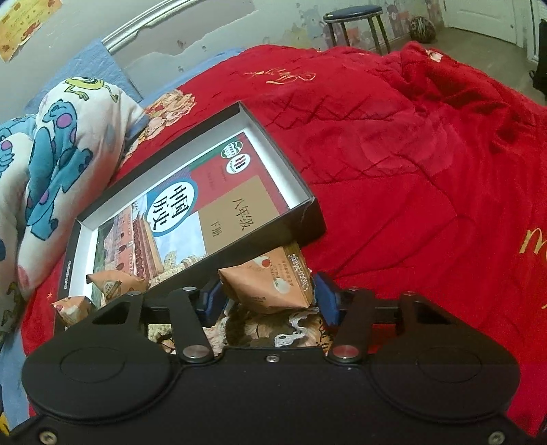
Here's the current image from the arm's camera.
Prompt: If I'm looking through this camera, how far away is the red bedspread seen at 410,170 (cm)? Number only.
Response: 18.6

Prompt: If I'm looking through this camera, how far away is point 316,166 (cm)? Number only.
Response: 23.6

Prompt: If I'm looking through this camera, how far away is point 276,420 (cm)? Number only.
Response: 3.6

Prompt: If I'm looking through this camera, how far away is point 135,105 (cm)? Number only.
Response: 54.6

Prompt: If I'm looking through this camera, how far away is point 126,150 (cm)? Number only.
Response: 51.8

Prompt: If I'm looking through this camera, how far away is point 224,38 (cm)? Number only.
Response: 100.3

